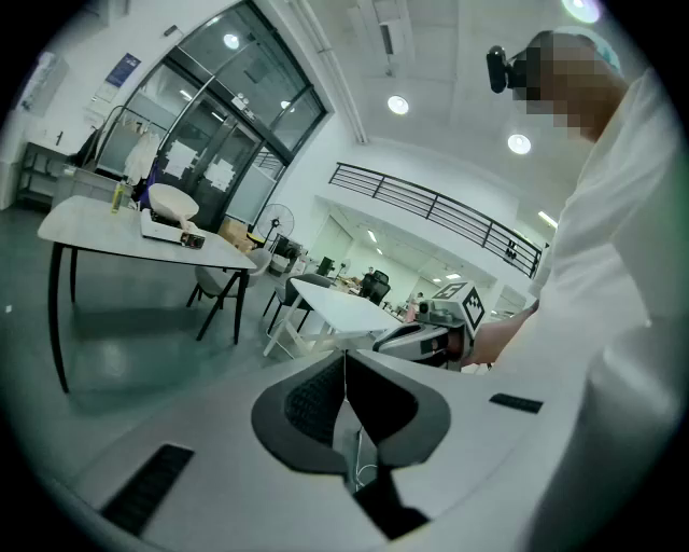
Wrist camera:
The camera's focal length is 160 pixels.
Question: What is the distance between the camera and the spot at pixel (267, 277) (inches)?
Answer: 131.6

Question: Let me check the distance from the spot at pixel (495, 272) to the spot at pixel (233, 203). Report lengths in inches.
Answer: 243.8

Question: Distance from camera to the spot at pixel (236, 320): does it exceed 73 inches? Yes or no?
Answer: no

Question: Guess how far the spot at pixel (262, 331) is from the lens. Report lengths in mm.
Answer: 1652

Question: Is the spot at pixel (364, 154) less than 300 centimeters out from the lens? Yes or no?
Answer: no

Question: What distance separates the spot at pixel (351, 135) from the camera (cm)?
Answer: 412.3

